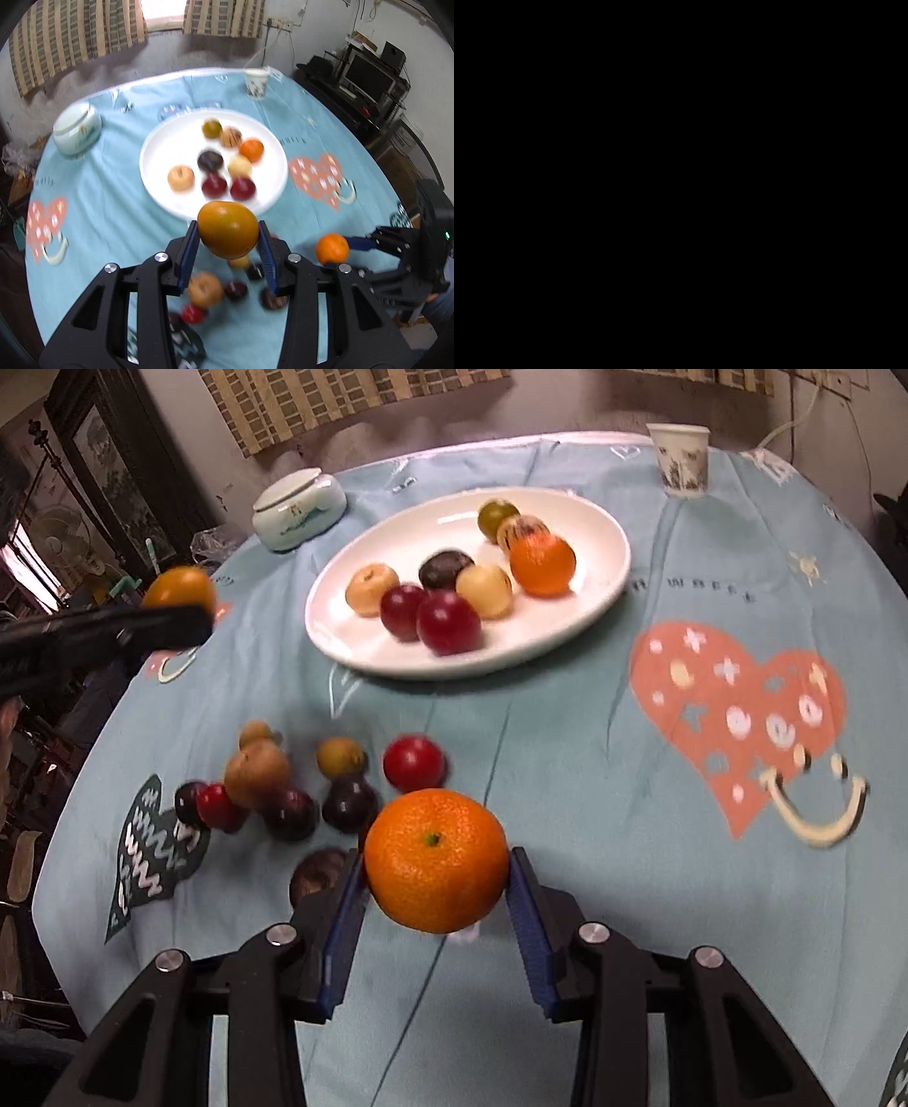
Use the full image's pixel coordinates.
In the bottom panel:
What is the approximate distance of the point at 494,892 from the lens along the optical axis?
0.10 metres

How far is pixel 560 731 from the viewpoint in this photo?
8.07 inches

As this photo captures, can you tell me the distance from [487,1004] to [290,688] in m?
0.25

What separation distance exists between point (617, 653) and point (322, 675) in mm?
204

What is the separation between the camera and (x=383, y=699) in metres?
0.25

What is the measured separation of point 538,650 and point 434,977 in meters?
0.17

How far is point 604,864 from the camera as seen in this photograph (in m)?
0.16

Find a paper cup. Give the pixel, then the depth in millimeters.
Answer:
(682, 459), 282 millimeters

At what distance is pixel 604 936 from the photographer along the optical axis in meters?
0.07

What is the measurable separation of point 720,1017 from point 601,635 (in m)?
0.23

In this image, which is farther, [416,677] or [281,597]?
[281,597]

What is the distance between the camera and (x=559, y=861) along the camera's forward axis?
17.1cm

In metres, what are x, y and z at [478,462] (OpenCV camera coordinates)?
(0.040, -0.399, 0.472)

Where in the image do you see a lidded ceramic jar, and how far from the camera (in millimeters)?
(297,507), 415 millimeters

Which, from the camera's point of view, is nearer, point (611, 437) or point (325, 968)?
point (325, 968)

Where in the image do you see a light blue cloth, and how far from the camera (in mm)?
[639,789], 177 mm

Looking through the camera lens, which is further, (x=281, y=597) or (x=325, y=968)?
(x=281, y=597)

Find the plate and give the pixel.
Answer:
(600, 594)

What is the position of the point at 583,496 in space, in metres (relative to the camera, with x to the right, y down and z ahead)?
(0.138, -0.255, 0.348)

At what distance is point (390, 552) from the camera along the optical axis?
34.6cm

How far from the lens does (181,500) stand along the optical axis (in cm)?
107.4
